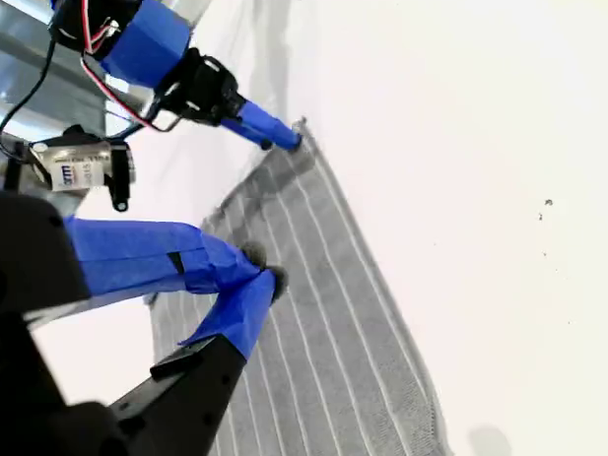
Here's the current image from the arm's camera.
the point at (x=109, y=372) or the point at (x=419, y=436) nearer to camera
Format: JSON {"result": "point at (x=419, y=436)"}
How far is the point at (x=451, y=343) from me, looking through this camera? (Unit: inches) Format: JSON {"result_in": 9.7}
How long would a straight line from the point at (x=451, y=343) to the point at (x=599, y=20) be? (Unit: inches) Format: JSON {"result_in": 7.5}
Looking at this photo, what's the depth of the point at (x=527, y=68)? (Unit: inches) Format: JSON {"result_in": 10.1}
